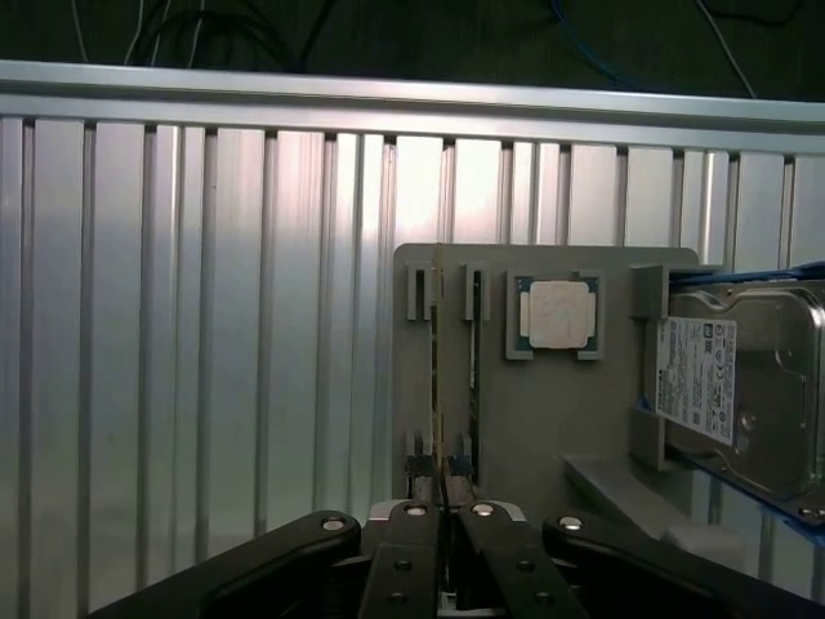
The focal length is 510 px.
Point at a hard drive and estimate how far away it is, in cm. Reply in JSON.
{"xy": [735, 357], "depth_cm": 24.5}
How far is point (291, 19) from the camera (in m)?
1.183
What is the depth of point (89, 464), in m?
0.340
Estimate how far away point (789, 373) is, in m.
0.212
